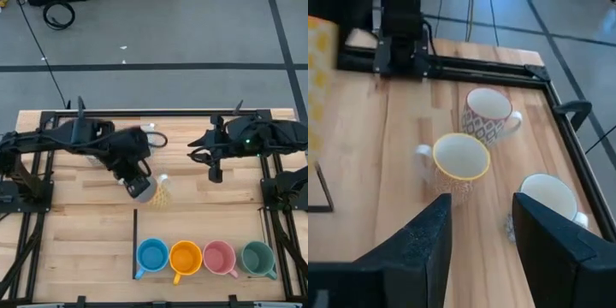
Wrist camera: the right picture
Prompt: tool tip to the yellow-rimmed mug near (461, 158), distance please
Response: About 325 millimeters

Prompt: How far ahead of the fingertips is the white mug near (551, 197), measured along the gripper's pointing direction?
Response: About 267 millimeters

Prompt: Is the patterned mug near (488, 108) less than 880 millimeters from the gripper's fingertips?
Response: Yes

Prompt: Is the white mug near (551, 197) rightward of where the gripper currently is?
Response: Yes

